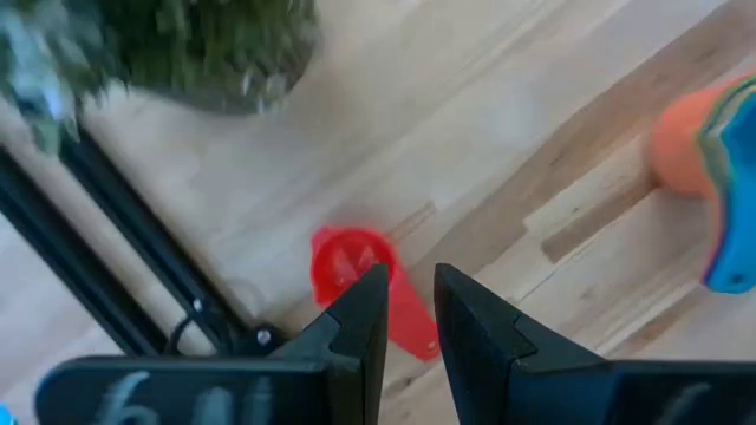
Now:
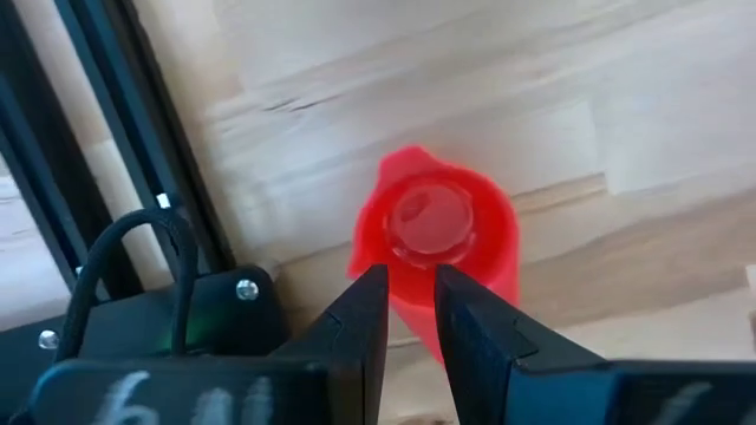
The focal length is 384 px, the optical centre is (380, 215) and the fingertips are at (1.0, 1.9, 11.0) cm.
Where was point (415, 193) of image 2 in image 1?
[334, 250]
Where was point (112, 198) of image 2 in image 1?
[165, 316]
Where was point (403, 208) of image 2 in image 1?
[331, 260]
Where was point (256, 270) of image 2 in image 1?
[266, 323]
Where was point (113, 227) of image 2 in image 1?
[173, 334]
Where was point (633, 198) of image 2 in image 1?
[451, 209]
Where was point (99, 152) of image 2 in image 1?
[152, 292]
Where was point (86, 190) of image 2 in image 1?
[149, 317]
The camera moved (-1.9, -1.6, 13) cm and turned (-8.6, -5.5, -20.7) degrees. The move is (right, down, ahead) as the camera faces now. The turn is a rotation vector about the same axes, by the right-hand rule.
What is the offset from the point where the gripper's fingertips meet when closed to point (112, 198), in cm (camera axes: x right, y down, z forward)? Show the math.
Same point in image 1: (165, 316)
Lens distortion: small
Corrected for the turn = (165, 316) rotated by (8.6, 5.5, 20.7) degrees = (203, 184)
Disparity in x = 203 - 112 = 91 px
Pixels from centre = 203 - 380 = -177 px
Depth = (focal length * move right - pixels from centre * move ahead) / disparity = (384 * (-1.9) - (-177) * 13) / 91 = (-729.6 - (-2301)) / 91 = 1571.4 / 91 = 17.3 cm
Right of the camera = (x - centre x) * depth / focal length = (112 - 380) * 17.3 / 384 = -12.1 cm
Down from the camera = (y - centre y) * depth / focal length = (198 - 215) * 17.3 / 384 = -0.8 cm
Offset = (right, down, depth) - fingertips = (-12.1, -0.8, 17.3) - (1.0, 1.9, 11.0) = (-13.1, -2.7, 6.3) cm
Between the fingers? no
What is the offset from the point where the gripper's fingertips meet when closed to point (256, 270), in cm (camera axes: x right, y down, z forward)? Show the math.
Same point in image 1: (266, 323)
Lens distortion: small
Corrected for the turn = (266, 323) rotated by (8.6, 5.5, 20.7) degrees = (287, 224)
Disparity in y = 224 - 270 = -46 px
Pixels from centre = 224 - 215 = 9 px
Depth = (focal length * move down - pixels from centre * move ahead) / disparity = (384 * (-1.6) - 9 * 13) / (-46) = (-614.4 - 117) / (-46) = -731.4 / (-46) = 15.9 cm
Right of the camera = (x - centre x) * depth / focal length = (256 - 380) * 15.9 / 384 = -5.1 cm
Down from the camera = (y - centre y) * depth / focal length = (270 - 215) * 15.9 / 384 = 2.3 cm
Offset = (right, down, depth) - fingertips = (-5.1, 2.3, 15.9) - (1.0, 1.9, 11.0) = (-6.1, 0.4, 4.9) cm
Between the fingers? no
